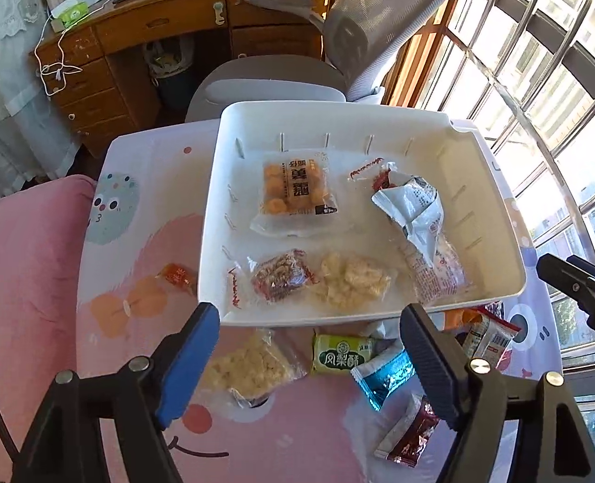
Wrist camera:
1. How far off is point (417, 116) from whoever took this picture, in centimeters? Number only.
31.9
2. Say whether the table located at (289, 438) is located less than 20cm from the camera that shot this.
No.
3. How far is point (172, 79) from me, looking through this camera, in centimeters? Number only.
114.1
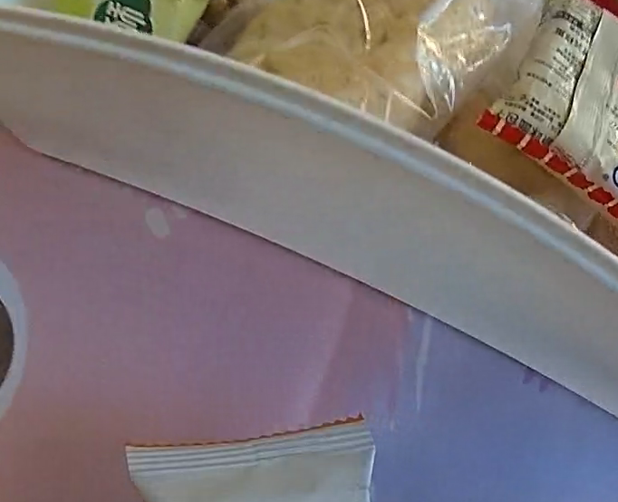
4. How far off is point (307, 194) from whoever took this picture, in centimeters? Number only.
11.5
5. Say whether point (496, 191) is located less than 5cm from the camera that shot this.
No.
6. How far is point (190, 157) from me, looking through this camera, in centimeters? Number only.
12.0
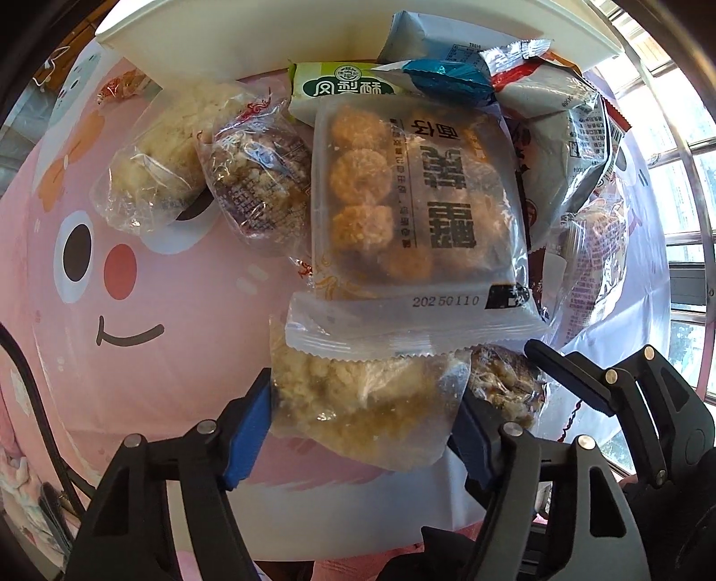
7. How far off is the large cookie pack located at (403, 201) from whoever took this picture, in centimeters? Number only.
7.3
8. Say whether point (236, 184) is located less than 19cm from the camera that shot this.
Yes.
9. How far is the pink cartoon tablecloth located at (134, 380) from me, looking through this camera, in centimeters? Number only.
11.3
